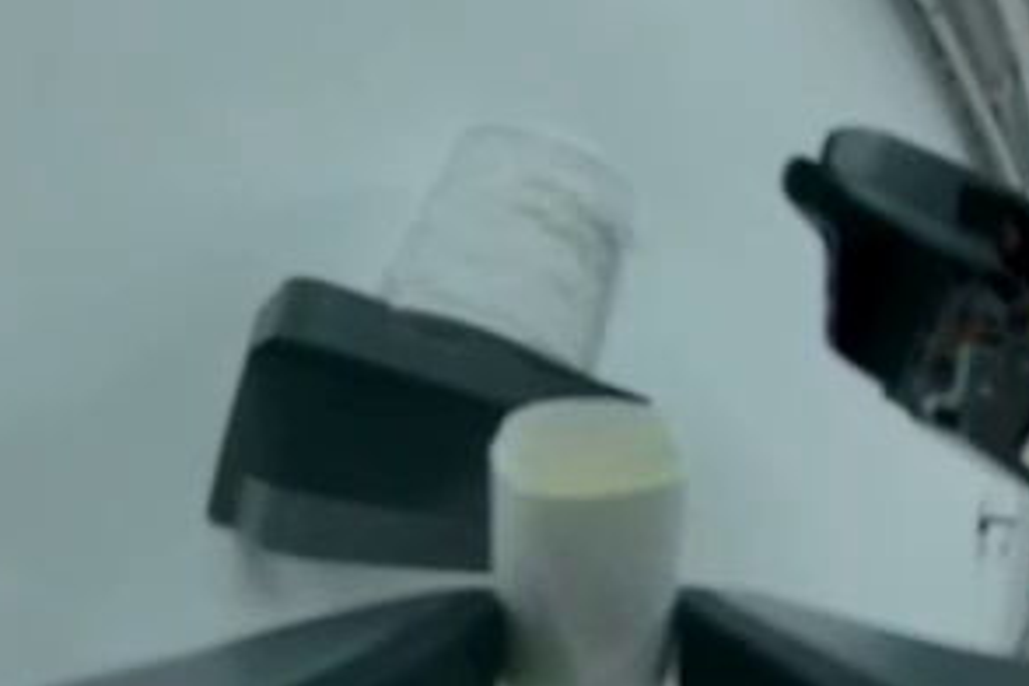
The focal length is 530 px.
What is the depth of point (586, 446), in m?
0.093
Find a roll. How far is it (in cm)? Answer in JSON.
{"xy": [512, 232], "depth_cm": 20.5}
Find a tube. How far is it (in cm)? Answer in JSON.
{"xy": [586, 607], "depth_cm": 8.4}
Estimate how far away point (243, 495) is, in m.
0.173
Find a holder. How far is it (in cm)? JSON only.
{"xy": [379, 453], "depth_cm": 24.6}
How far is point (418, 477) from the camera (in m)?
0.257
